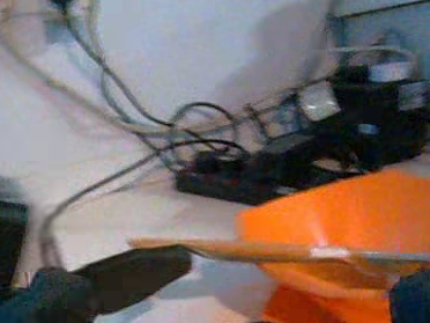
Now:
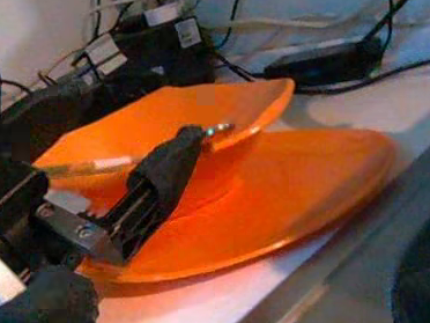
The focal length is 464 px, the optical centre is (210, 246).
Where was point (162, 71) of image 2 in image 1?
[372, 131]
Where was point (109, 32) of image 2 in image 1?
[327, 79]
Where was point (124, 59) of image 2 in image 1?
[336, 109]
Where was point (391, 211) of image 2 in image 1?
out of view
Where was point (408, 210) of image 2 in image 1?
out of view
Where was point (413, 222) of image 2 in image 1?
out of view
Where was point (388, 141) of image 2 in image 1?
out of view
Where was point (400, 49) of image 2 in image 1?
out of view
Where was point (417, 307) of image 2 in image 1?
on the gripper
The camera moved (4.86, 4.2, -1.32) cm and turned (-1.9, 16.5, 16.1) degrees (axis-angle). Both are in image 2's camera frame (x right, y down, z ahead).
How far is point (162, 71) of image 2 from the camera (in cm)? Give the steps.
Same point in image 1: (372, 131)
Lens distortion: small
With the camera's turn undone = (372, 131) rotated by (1.9, -16.5, -16.1) degrees = (197, 99)
Disparity in x = 197 - 162 = 35 px
Pixels from centre = 197 - 210 = -13 px
Depth = (focal length * move right - pixels from centre * move ahead) / disparity = (464 * 4.86 - (-13) * (-1.32)) / 35 = (2255.04 - 17.16) / 35 = 2237.88 / 35 = 63.9 cm
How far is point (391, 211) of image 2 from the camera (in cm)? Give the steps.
Same point in image 1: out of view, so can't triangulate
Estimated depth ~ 26.2 cm
